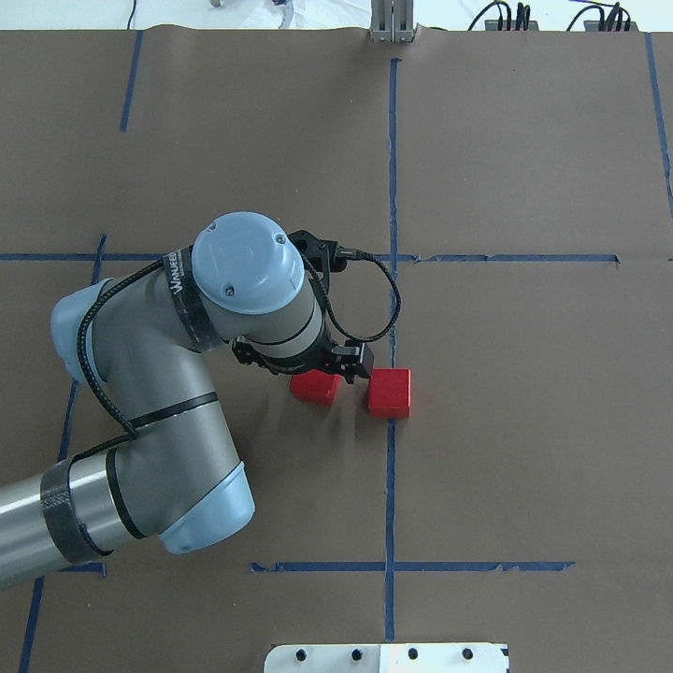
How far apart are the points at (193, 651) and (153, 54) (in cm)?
85.1
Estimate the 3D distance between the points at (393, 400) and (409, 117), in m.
0.45
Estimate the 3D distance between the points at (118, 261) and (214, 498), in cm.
51.7
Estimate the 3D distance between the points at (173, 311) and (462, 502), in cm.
43.6
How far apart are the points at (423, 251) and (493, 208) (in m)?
0.12
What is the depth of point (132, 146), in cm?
96.1
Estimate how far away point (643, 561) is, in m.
0.76
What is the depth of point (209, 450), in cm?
50.4
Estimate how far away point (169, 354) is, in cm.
50.0
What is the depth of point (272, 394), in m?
0.83
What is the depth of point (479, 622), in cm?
73.5
